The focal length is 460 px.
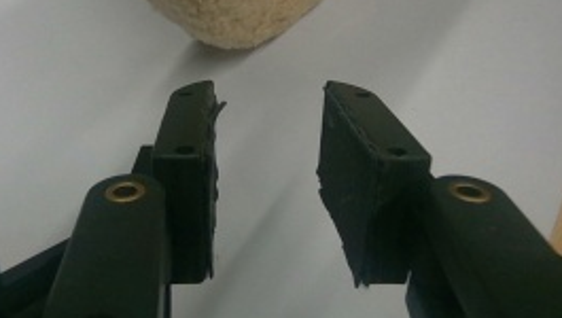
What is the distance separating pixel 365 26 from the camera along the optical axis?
0.662 feet

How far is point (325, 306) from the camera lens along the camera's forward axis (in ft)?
0.46

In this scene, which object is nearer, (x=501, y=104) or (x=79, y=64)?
(x=79, y=64)

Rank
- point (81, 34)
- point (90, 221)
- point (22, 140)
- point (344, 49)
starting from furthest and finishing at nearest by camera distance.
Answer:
point (344, 49)
point (81, 34)
point (22, 140)
point (90, 221)

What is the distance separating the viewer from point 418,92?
0.19 metres

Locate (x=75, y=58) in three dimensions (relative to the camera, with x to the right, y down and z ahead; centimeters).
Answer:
(-7.5, -3.7, 16.1)

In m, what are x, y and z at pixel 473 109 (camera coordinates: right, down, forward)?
(0.077, -0.020, 0.192)

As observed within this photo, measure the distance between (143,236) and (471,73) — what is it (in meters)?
0.18

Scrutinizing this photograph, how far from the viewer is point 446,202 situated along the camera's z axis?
7.5 centimetres

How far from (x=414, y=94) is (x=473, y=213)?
123 millimetres

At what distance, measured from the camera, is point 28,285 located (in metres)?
0.06

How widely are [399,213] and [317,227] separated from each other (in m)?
0.07

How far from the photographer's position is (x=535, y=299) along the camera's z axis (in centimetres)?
5.8

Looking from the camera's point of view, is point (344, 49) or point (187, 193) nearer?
point (187, 193)

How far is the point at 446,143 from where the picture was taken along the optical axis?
181 mm

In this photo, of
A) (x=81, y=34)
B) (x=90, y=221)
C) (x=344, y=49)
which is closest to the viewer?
(x=90, y=221)

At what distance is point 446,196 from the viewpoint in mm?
76

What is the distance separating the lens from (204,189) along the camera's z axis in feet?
0.27

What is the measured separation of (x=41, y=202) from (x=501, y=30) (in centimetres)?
20.6

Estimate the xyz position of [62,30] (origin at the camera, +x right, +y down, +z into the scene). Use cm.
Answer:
(-8.3, -4.8, 16.5)

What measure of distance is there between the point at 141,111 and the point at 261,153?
45mm

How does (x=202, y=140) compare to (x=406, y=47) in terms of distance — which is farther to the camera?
(x=406, y=47)

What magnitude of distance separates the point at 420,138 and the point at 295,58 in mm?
57
